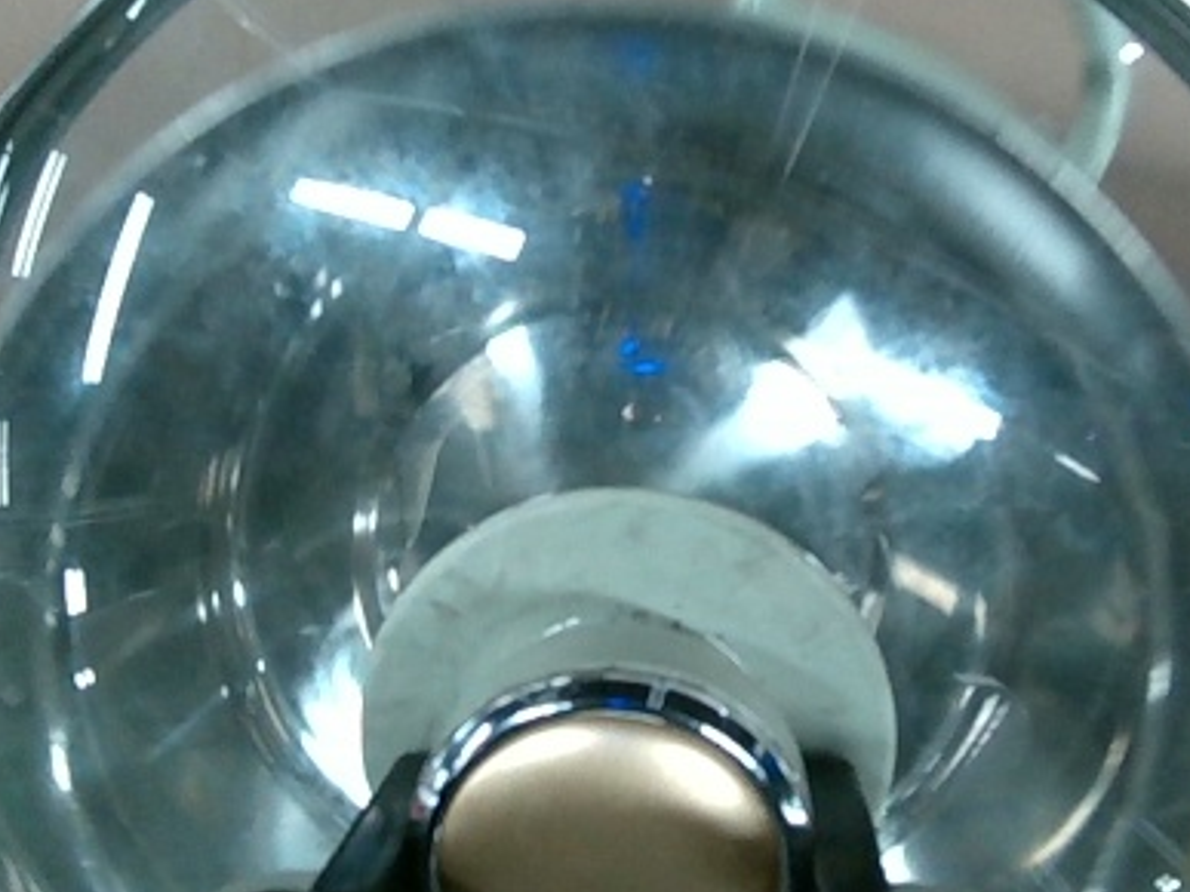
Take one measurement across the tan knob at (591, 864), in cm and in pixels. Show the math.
Actual span ≈ 3.9 cm
Opposite edges: (434, 851), (783, 880)
Apparent span = √((783 − 434)² + (880 − 851)²) = 350 px
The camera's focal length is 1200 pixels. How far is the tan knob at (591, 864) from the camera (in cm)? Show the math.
Depth = focal length × actual span / apparent span = 1200 × 3.9 / 350 = 13.4 cm
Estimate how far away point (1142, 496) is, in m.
0.214
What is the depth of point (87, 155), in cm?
18.7
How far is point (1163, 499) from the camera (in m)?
0.213
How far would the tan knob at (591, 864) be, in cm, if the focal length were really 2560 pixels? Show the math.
Depth = focal length × actual span / apparent span = 2560 × 3.9 / 350 = 28.5 cm
